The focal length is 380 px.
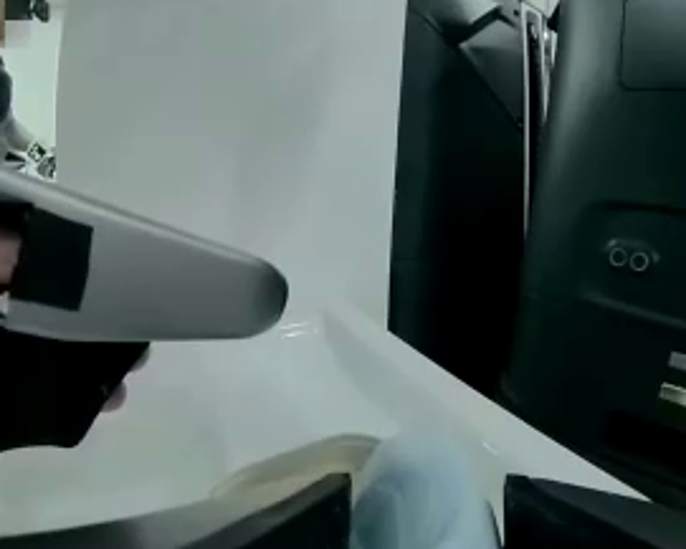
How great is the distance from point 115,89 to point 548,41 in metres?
0.772

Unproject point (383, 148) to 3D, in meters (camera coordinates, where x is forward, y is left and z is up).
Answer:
(0.281, -0.028, 0.095)

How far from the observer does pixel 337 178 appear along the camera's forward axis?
0.275 m

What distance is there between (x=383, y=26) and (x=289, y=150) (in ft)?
0.378

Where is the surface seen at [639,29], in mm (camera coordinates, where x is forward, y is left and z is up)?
(281, -289, 266)

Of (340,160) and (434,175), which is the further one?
(434,175)

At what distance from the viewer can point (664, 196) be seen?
0.941 feet

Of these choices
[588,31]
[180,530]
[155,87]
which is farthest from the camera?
[588,31]

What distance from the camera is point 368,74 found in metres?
0.262

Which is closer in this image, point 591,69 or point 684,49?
point 684,49

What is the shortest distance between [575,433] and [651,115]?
38.4 centimetres

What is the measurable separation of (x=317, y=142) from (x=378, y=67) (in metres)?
0.073

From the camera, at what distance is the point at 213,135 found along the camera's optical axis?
23.9cm

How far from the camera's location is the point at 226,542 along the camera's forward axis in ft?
0.197

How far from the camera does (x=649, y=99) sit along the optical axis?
28.7 cm

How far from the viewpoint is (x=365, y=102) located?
0.267 meters

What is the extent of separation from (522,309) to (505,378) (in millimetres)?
114

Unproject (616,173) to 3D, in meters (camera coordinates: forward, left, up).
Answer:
(0.329, -0.281, 0.113)

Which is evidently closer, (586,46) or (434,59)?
(586,46)

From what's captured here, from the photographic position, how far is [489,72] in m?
0.614

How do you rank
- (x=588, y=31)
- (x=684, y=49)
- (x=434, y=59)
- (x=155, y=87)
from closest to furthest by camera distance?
(x=155, y=87) < (x=684, y=49) < (x=588, y=31) < (x=434, y=59)

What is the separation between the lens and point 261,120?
0.246m

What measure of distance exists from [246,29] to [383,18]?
0.099 meters
